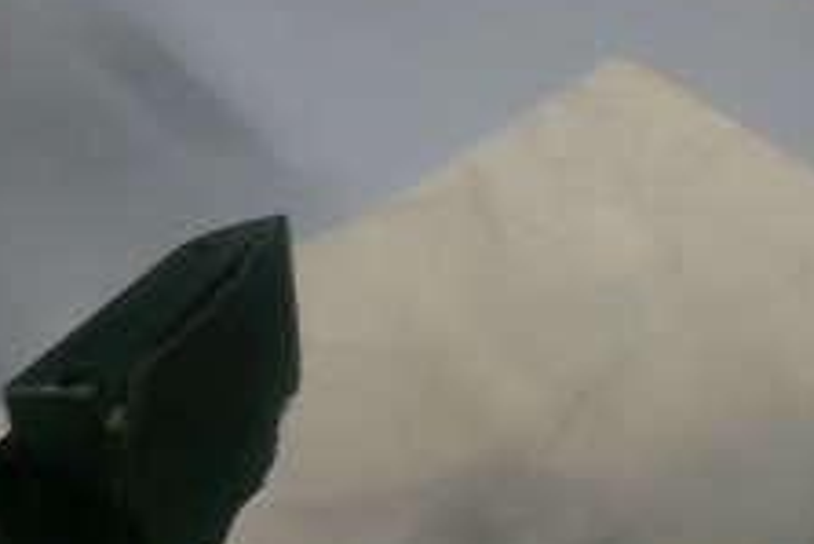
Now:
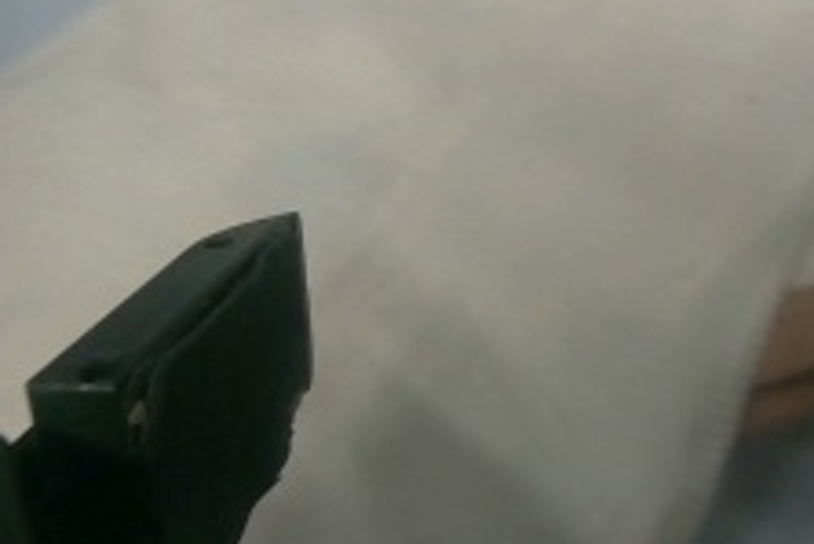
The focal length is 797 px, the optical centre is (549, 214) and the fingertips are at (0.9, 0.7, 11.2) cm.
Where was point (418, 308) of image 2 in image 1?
[669, 390]
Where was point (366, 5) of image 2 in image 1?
[624, 196]
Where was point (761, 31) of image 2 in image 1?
out of view
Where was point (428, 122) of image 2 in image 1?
[668, 277]
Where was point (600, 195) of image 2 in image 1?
[777, 339]
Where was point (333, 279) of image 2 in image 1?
[614, 365]
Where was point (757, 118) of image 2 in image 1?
out of view
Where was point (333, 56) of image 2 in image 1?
[605, 226]
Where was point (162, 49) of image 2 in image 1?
[496, 202]
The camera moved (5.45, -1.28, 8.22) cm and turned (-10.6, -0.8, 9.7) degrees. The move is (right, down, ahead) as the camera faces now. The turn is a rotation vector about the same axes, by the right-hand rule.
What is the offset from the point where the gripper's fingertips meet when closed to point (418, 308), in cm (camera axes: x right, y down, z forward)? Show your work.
Match in image 1: (669, 390)
Lens distortion: small
Corrected for the turn = (669, 390) rotated by (10.6, 0.8, -9.7) degrees = (693, 218)
Disparity in x = 693 - 418 = 275 px
Pixels from centre = 693 - 549 = 144 px
Depth = (focal length × move right - pixels from centre × move ahead) / disparity = (797 × 5.45 - 144 × 8.22) / 275 = (4343.65 - 1183.68) / 275 = 3159.97 / 275 = 11.5 cm
Right of the camera = (x - centre x) × depth / focal length = (418 - 549) × 11.5 / 797 = -1.9 cm
Down from the camera = (y - centre y) × depth / focal length = (308 - 214) × 11.5 / 797 = 1.4 cm
Offset = (right, down, depth) - fingertips = (-1.9, 1.4, 11.5) - (0.9, 0.7, 11.2) = (-2.8, 0.7, 0.3) cm
Would the fingertips close on that exact spot? maybe
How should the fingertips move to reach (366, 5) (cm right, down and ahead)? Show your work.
Match in image 1: (624, 196)
Lens distortion: small
Corrected for the turn = (624, 196) rotated by (10.6, 0.8, -9.7) degrees = (620, 33)
Disparity in x = 620 - 366 = 254 px
Pixels from centre = 620 - 549 = 71 px
Depth = (focal length × move right - pixels from centre × move ahead) / disparity = (797 × 5.45 - 71 × 8.22) / 254 = (4343.65 - 583.62) / 254 = 3760.03 / 254 = 14.8 cm
Right of the camera = (x - centre x) × depth / focal length = (366 - 549) × 14.8 / 797 = -3.4 cm
Down from the camera = (y - centre y) × depth / focal length = (5 - 214) × 14.8 / 797 = -3.9 cm
Offset = (right, down, depth) - fingertips = (-3.4, -3.9, 14.8) - (0.9, 0.7, 11.2) = (-4.3, -4.6, 3.6) cm
Would the fingertips close on that exact spot? no
